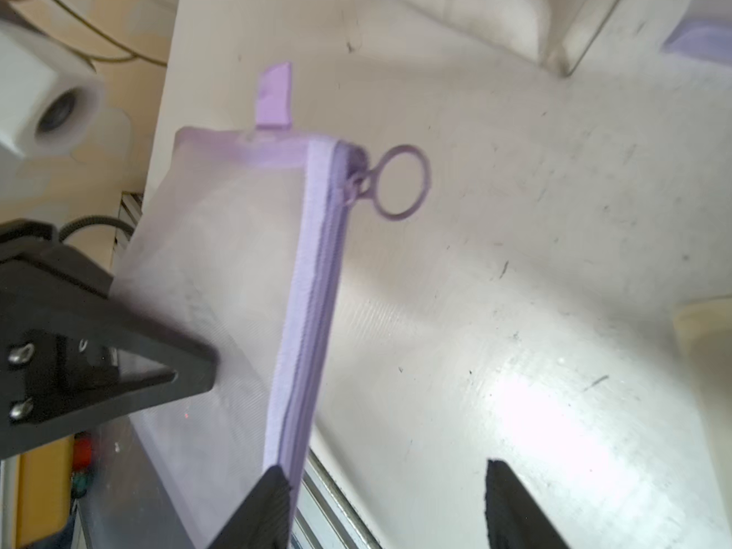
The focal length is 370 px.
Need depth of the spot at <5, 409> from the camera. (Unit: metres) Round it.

The depth is 0.15 metres.

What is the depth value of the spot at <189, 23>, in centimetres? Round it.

Around 46 centimetres.

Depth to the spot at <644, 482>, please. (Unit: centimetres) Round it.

About 14 centimetres.

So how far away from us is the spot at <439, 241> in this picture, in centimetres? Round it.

I'd say 21 centimetres.

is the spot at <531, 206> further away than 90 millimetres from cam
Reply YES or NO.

YES

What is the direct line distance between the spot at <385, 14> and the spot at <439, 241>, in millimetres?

Just about 147 millimetres.

